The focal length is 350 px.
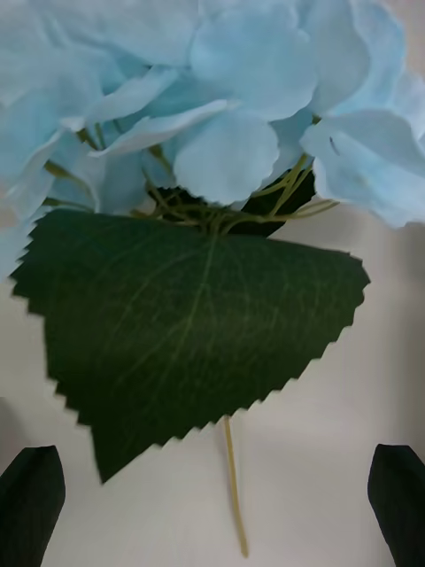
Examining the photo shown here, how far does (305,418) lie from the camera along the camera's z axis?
0.19 metres

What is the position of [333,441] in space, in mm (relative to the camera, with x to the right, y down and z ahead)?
(70, 87, 192)

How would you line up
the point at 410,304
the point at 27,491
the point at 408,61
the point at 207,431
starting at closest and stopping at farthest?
the point at 27,491 < the point at 408,61 < the point at 410,304 < the point at 207,431

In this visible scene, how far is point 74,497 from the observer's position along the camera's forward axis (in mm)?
216

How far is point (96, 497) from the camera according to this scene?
0.704 ft

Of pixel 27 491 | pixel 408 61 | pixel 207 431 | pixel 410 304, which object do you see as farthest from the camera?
pixel 207 431

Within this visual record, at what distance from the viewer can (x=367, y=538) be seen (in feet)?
0.67

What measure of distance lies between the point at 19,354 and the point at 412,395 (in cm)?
21.8

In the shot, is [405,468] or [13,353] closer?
[405,468]

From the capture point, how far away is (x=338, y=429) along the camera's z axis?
0.19m

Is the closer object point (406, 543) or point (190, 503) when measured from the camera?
point (406, 543)

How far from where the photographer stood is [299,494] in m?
0.20

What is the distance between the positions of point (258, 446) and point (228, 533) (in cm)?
6.4

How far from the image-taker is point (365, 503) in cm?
19.9

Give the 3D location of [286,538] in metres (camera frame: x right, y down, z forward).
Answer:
(0.047, 0.154, 0.208)

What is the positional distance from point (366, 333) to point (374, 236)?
0.163 feet

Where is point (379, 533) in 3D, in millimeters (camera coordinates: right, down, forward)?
(101, 146, 202)

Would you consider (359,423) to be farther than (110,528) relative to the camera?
No

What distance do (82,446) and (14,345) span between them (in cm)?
7.2

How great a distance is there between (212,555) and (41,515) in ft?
0.58

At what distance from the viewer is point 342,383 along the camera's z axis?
185 mm

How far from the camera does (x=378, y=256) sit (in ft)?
0.56
